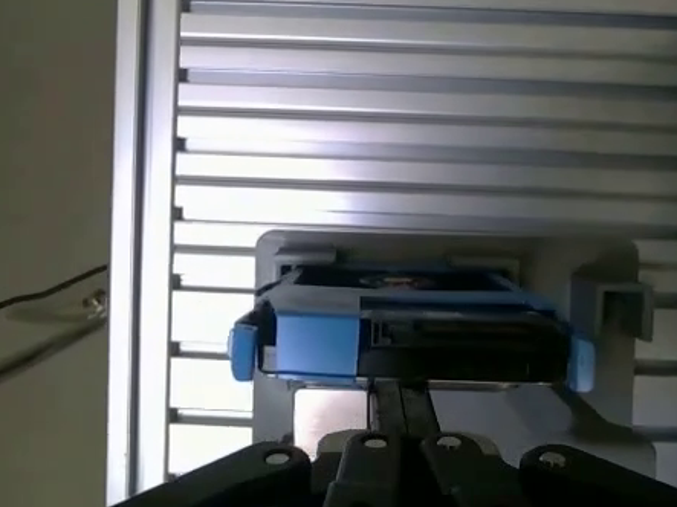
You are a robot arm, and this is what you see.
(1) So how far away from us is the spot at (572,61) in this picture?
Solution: Roughly 33.1 cm.
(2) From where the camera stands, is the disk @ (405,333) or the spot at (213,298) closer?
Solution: The disk @ (405,333).
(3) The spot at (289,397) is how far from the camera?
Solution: Roughly 34.5 cm.
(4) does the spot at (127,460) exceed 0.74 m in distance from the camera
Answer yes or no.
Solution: No.
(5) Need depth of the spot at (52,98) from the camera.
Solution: Roughly 116.5 cm.
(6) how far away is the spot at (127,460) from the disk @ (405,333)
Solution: Roughly 24.3 cm.
